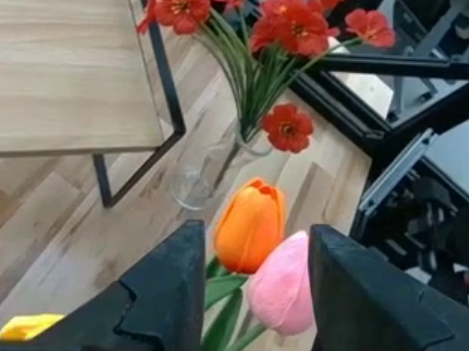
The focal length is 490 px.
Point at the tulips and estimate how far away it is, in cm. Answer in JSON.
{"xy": [265, 250], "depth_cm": 22.7}
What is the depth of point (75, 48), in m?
0.406
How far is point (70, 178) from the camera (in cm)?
51.4
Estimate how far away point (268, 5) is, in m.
0.361
